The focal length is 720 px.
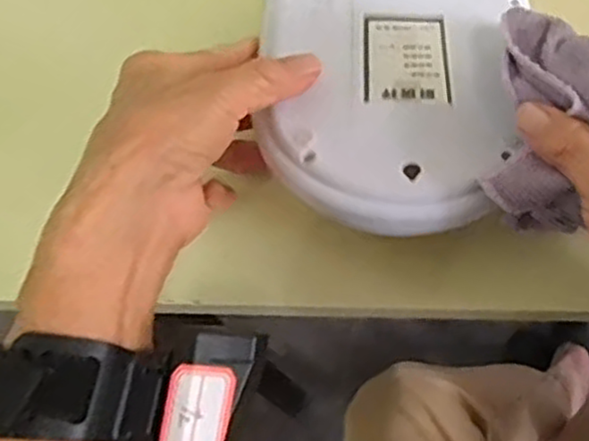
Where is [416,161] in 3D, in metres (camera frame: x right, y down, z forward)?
(0.061, -0.029, 0.346)

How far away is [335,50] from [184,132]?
0.363 ft

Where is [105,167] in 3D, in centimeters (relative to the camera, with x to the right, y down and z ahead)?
(-6.9, -2.2, 31.6)

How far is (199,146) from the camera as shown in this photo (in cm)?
33.1

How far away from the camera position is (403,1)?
1.373ft

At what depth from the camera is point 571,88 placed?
0.305m

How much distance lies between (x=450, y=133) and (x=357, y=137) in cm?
4.6

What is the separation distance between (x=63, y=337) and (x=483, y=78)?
0.228 meters

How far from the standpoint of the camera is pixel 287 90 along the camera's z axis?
0.363 meters

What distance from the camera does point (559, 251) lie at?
1.172 feet

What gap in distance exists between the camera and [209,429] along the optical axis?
0.302 metres

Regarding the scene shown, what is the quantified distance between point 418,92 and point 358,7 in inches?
2.92

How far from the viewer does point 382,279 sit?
385 mm

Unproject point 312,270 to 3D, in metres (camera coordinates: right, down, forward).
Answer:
(0.013, 0.026, 0.398)

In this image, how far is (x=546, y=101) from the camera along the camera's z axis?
1.038ft

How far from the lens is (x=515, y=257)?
14.41 inches

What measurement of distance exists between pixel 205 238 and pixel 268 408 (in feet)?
2.379
